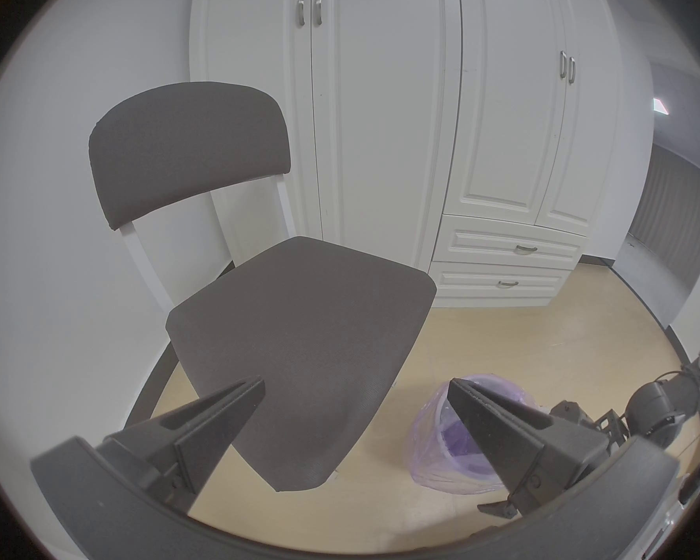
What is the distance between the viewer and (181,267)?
2.331ft

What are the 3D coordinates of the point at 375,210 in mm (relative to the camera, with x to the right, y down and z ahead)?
(82, -224, 630)

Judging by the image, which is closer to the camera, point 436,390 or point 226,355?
point 226,355

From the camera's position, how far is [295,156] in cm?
53.6

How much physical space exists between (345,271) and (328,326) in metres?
0.129

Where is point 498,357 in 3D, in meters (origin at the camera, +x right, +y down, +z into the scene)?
(0.587, 0.308, 0.659)

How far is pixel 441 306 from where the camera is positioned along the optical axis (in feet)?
2.909

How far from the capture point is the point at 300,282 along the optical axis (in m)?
0.348

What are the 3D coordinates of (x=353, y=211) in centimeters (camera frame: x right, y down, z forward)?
(1.0, -22.1, 63.8)

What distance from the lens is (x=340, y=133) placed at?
49.3 cm

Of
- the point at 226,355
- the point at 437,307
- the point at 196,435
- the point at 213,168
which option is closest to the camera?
the point at 196,435

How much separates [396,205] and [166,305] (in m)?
0.645

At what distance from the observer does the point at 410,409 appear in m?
0.551

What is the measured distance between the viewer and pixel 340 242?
70.9 cm

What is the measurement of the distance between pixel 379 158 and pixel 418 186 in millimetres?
146

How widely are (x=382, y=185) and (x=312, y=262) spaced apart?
35.1cm

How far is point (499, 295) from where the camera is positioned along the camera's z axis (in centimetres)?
81.2

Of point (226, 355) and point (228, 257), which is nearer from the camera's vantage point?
point (226, 355)

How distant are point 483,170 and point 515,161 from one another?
12.6 cm

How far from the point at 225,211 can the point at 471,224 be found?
2.837 ft

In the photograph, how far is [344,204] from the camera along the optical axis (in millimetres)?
625

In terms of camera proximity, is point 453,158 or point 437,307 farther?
point 437,307

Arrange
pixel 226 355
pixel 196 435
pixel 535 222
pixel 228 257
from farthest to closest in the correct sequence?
pixel 228 257 > pixel 535 222 > pixel 226 355 > pixel 196 435
